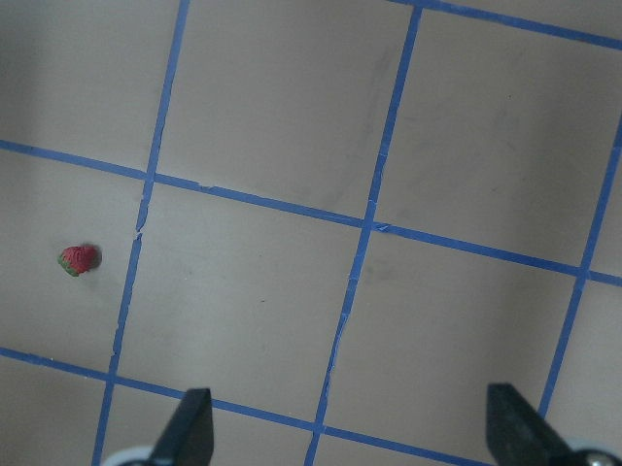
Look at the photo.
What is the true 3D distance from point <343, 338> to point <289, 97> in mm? roughly 270 mm
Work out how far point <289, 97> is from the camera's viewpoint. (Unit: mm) roughly 485 mm
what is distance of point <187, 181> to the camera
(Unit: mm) roughly 496 mm
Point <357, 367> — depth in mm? roughly 503 mm
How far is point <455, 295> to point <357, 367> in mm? roughly 134 mm
